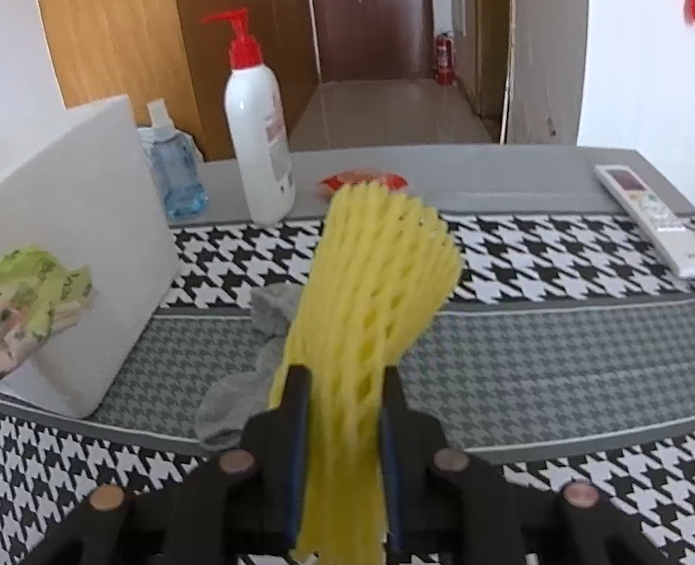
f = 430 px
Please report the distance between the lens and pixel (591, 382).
Somewhere near 23.4 cm.
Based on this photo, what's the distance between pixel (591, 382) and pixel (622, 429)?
3.9 cm
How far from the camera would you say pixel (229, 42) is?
About 157.1 cm.
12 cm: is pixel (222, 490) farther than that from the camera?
Nope.
